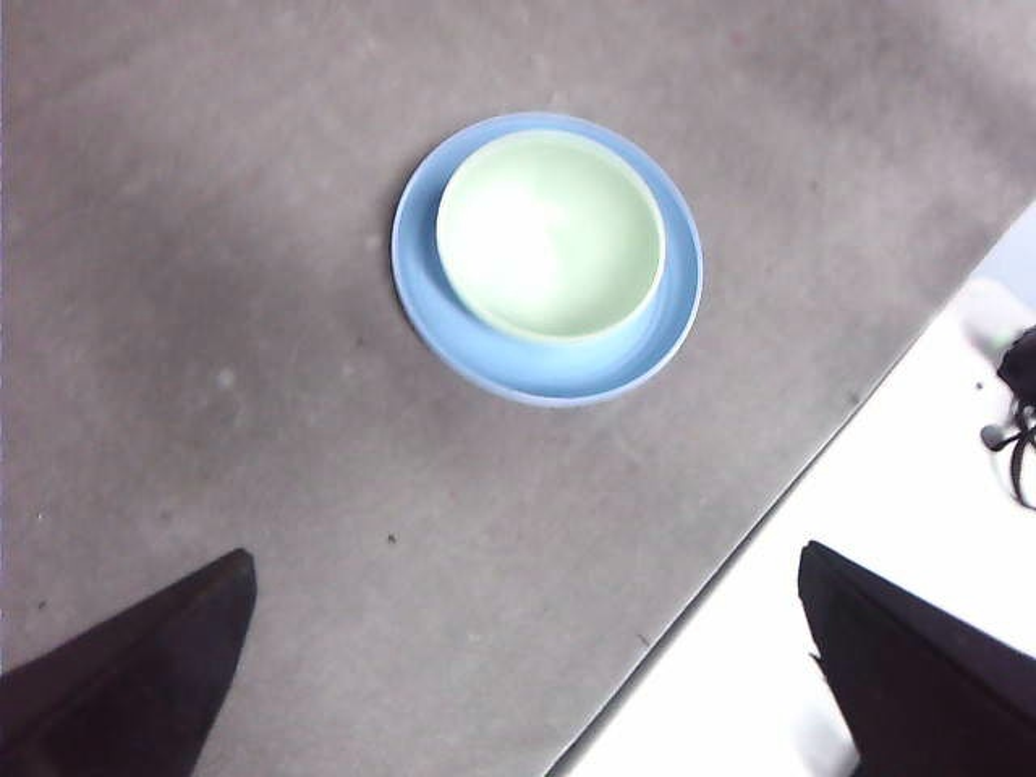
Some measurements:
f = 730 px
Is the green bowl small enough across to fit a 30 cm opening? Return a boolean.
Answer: true
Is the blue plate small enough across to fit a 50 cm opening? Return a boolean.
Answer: true
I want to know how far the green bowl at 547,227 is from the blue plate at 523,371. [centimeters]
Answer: 10.4 cm
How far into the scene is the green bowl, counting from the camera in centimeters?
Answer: 49.4 cm
